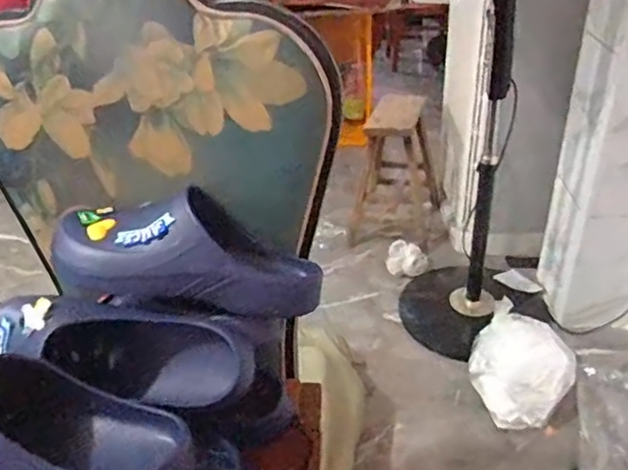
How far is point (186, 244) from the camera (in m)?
0.565
